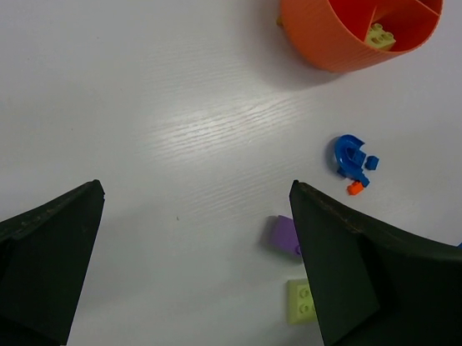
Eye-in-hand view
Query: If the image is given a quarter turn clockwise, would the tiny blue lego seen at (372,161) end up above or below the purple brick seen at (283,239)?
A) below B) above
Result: A
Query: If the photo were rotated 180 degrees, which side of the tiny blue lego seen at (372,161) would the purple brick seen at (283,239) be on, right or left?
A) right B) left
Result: A
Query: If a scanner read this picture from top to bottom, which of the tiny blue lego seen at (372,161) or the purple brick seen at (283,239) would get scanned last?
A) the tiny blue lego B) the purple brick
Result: B
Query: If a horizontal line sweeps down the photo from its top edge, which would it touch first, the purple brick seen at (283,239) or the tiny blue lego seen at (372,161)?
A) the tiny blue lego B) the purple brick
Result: A
